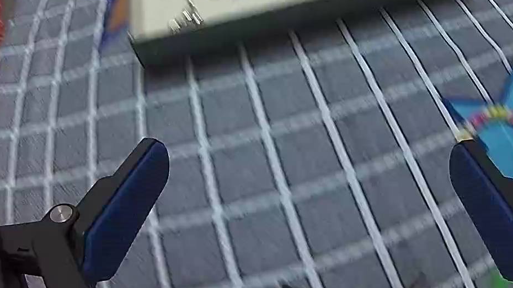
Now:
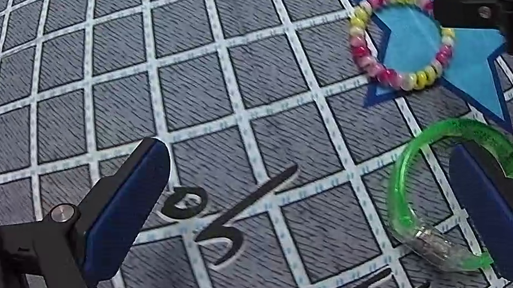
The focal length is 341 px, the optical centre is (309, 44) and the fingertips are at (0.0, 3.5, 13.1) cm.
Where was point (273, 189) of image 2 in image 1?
out of view
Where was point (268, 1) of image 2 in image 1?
[384, 123]
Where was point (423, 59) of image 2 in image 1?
out of view
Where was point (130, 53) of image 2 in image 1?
[258, 180]
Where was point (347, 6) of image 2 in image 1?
[452, 126]
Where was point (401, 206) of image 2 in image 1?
out of view
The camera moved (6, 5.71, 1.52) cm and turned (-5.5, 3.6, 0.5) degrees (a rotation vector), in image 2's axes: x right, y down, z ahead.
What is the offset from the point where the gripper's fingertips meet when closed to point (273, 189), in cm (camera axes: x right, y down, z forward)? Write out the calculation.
In image 1: out of view, so can't triangulate
Estimated depth ≈ 14.0 cm
Right of the camera ≈ -1.5 cm
Down from the camera ≈ 6.4 cm
From the fingertips = (right, down, depth) - fingertips = (-1.5, 6.4, 14.0) - (0.0, 3.5, 13.1) = (-1.5, 2.9, 0.9) cm
Between the fingers? no
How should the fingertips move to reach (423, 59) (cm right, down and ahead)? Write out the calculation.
In image 1: out of view, so can't triangulate
Estimated depth ≈ 18.7 cm
Right of the camera ≈ 6.5 cm
Down from the camera ≈ 0.9 cm
From the fingertips = (right, down, depth) - fingertips = (6.5, 0.9, 18.7) - (0.0, 3.5, 13.1) = (6.5, -2.6, 5.6) cm
Between the fingers? no
